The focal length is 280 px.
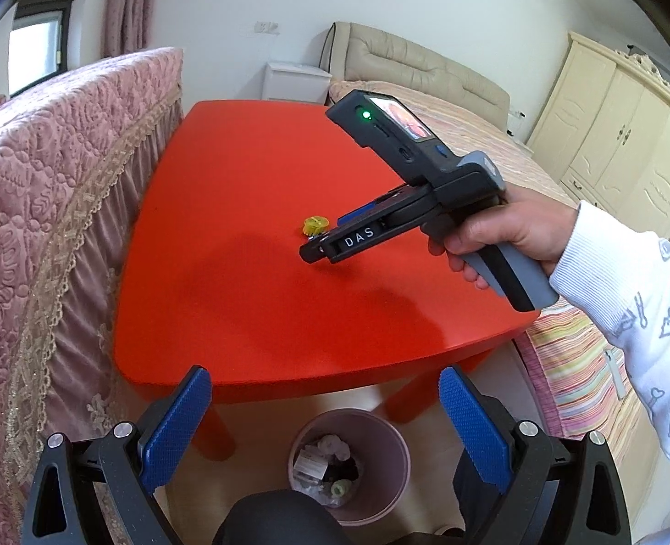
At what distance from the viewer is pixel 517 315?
311 millimetres

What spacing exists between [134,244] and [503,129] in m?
2.690

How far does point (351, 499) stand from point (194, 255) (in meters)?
0.554

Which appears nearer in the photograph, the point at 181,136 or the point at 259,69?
the point at 181,136

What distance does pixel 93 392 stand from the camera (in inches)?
6.75

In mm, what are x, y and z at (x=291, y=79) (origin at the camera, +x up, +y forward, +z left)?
(1093, 1313, 230)

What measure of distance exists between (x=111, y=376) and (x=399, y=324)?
0.991 ft

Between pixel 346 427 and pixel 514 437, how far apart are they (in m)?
0.503

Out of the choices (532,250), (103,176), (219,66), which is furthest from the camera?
(219,66)

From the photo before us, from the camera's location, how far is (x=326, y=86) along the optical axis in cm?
136.7

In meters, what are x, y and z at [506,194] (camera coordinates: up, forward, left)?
(0.056, 0.165, -0.119)

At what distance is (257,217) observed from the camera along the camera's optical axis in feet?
1.007

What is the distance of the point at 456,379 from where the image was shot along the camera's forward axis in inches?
3.81

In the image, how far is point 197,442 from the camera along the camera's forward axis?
35.9cm

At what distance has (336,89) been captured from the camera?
1.318 meters

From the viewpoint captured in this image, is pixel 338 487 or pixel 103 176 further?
pixel 338 487

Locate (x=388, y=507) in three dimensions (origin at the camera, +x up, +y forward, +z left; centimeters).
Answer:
(-37.4, 33.3, -9.1)

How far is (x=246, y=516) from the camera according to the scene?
0.593 ft

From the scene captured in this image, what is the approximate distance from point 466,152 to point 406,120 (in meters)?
1.095

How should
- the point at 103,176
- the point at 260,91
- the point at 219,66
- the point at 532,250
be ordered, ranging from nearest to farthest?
the point at 532,250 → the point at 103,176 → the point at 219,66 → the point at 260,91

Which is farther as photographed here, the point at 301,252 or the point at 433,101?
the point at 433,101

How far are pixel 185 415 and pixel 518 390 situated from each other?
0.641 meters

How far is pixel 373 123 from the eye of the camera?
0.539 ft
